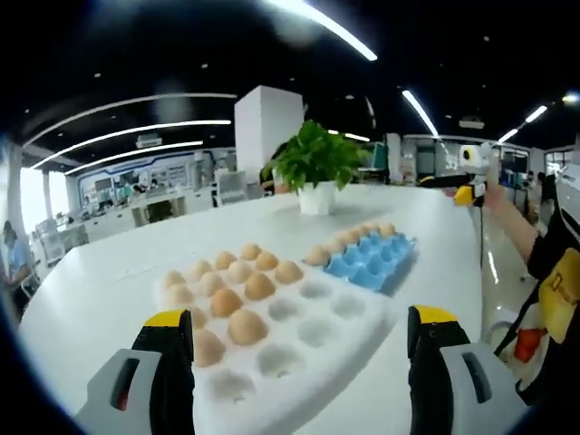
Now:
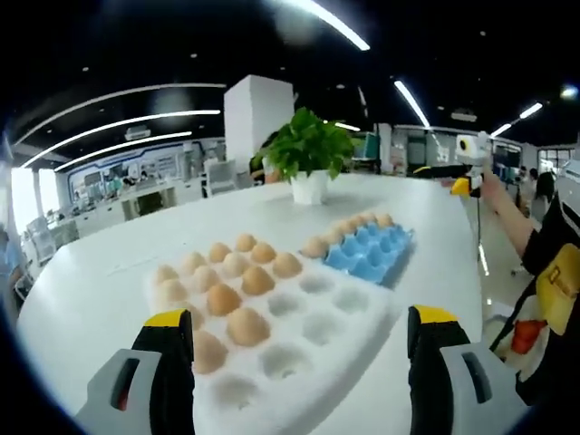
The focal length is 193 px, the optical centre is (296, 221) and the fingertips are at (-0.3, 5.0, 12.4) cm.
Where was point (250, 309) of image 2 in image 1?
[251, 312]
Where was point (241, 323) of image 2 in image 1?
[241, 324]
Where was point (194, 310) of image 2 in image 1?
[197, 312]
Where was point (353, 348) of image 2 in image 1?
[347, 352]
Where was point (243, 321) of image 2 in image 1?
[243, 322]
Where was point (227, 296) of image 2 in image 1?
[230, 300]
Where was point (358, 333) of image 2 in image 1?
[352, 337]
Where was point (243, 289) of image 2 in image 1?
[246, 294]
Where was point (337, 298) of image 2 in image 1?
[335, 304]
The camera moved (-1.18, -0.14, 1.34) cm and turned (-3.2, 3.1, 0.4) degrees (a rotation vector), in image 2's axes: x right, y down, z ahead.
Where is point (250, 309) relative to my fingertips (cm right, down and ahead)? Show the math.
Same point in image 1: (251, 312)
Lens distortion: small
Corrected for the turn = (251, 312) rotated by (3.2, -3.1, -0.4) degrees = (242, 301)
Parallax in x = 242 − 250 = -8 px, too small to triangulate
Depth by eye ≈ 17.2 cm
Right of the camera ≈ -4.5 cm
Down from the camera ≈ 8.7 cm
Offset = (right, down, depth) − fingertips = (-4.5, 8.7, 17.2) − (-0.3, 5.0, 12.4) = (-4.2, 3.7, 4.8) cm
If I closed now, would that point be between the fingertips? no
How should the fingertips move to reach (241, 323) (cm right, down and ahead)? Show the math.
Same point in image 1: (241, 324)
Lens distortion: too large to triangulate
Depth by eye ≈ 15.3 cm
Right of the camera ≈ -5.0 cm
Down from the camera ≈ 9.3 cm
Offset = (right, down, depth) − fingertips = (-5.0, 9.3, 15.3) − (-0.3, 5.0, 12.4) = (-4.7, 4.3, 2.9) cm
If I closed now, would that point be between the fingertips? no
